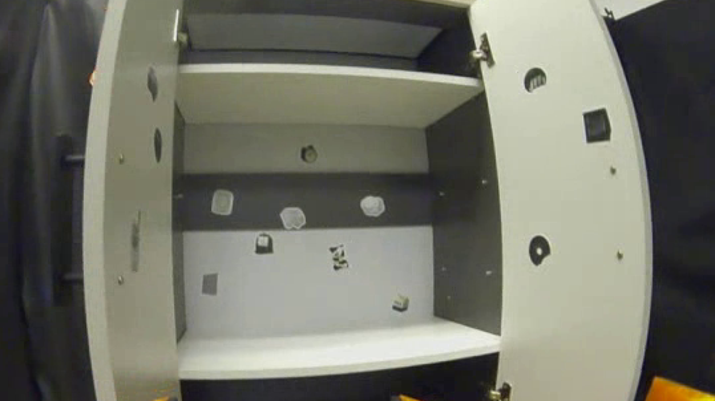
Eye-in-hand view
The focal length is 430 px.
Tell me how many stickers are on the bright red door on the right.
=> The door on the right is white rather than red, and it has three dark sticker-like patches on it.
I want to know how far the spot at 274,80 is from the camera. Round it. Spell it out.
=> twenty-five centimetres
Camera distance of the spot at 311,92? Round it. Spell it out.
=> twenty-eight centimetres
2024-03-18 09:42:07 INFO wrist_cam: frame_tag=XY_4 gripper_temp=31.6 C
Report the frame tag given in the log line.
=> The frame tag in the log line is XY_4.
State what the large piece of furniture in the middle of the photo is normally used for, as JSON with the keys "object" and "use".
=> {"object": "cabinet", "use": "storing things on shelves behind doors"}
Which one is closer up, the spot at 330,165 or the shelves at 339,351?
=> the shelves at 339,351
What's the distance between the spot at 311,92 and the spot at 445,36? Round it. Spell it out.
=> thirteen centimetres
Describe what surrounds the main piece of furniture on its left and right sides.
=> Dark, black material that looks like curtains or sheeting is on both sides.
